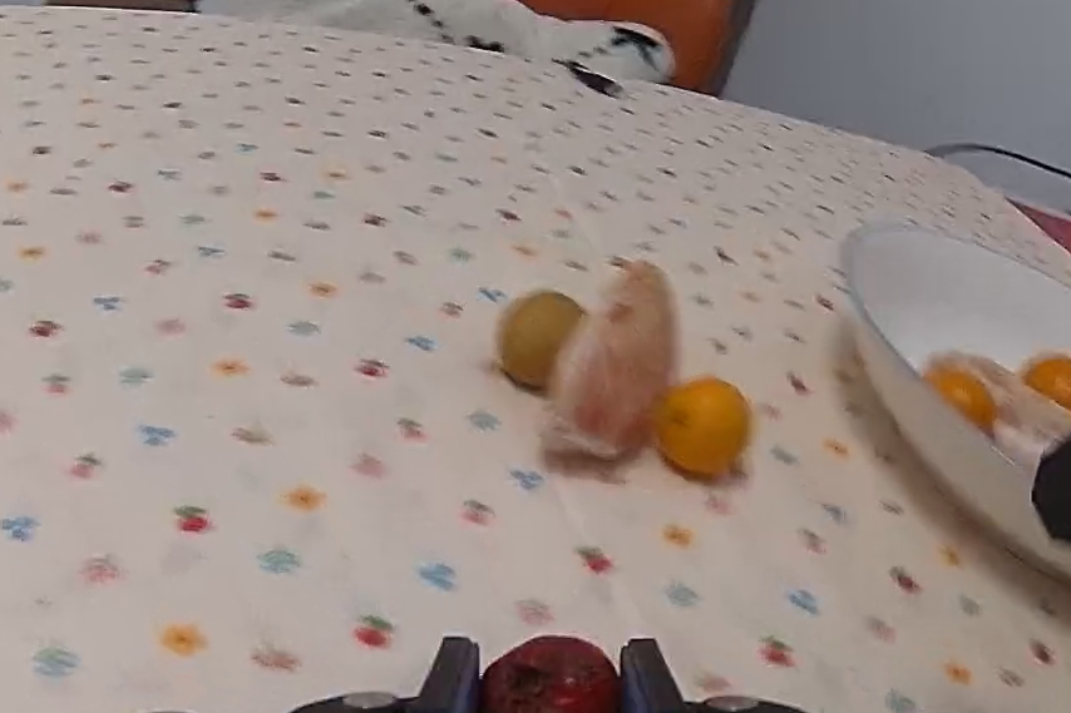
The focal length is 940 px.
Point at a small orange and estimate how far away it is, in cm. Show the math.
Position in the image: (702, 426)
Endpoints: (688, 478), (715, 379)
Span in the image = √((715 − 688)² + (478 − 379)²) = 103 px
Actual span ≈ 2.6 cm
Depth = focal length × actual span ÷ span in the image = 940 × 2.6 ÷ 103 = 23.7 cm
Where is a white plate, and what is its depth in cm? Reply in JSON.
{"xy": [941, 282], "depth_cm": 34.5}
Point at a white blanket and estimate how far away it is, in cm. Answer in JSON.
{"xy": [427, 6], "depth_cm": 79.4}
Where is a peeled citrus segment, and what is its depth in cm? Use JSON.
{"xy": [617, 382], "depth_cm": 22.2}
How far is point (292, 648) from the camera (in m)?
0.164
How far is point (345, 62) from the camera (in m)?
0.438
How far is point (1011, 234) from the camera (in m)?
0.546
